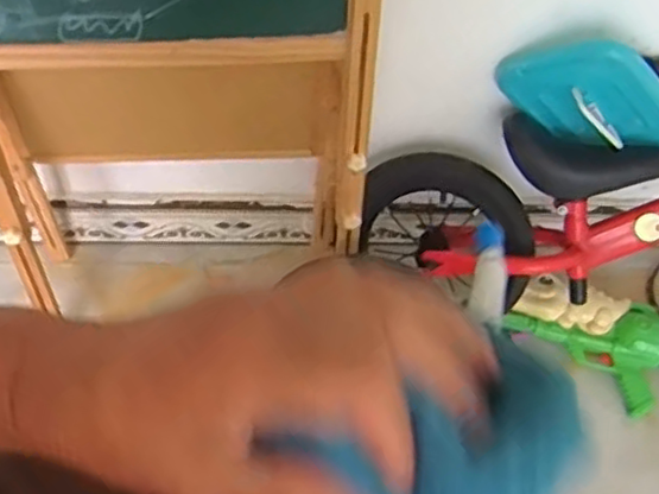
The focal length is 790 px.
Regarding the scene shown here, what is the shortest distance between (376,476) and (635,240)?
943 millimetres

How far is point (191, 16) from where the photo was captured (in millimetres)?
801

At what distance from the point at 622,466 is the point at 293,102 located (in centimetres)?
69.0

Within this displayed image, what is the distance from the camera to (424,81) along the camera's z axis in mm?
1057

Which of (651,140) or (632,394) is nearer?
(651,140)

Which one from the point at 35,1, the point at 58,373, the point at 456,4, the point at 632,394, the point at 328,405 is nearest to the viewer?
the point at 328,405

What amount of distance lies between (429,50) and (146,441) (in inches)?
33.76

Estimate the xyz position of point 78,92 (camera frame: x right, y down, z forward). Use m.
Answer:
(-0.296, -0.183, 0.943)

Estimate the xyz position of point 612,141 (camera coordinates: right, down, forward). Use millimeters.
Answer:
(373, -139, 1037)

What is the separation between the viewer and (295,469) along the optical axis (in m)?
0.248

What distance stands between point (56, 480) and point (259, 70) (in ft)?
1.685

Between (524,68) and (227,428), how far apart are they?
2.744 ft

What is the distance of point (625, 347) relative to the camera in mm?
1163

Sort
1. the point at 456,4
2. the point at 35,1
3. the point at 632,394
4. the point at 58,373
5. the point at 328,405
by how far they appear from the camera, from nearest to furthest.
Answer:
1. the point at 328,405
2. the point at 58,373
3. the point at 35,1
4. the point at 456,4
5. the point at 632,394

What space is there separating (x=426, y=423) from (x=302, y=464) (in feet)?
0.135

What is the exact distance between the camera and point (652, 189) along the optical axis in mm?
1196

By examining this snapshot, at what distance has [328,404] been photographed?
235mm

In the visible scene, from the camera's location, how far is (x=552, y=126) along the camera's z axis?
1085mm

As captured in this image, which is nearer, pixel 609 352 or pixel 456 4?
pixel 456 4

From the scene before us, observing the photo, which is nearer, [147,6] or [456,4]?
[147,6]

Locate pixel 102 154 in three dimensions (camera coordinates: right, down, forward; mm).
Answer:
(-298, -121, 1050)

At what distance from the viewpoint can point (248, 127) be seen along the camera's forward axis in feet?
3.346

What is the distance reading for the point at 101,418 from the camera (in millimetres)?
249
